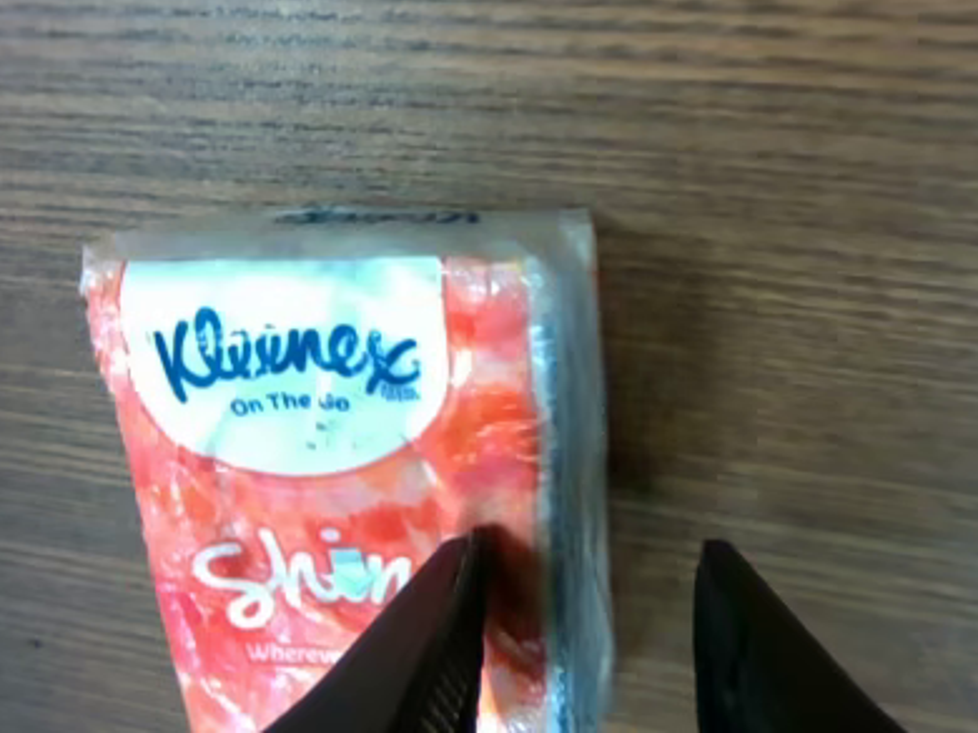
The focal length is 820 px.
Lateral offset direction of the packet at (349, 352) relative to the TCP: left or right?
Left
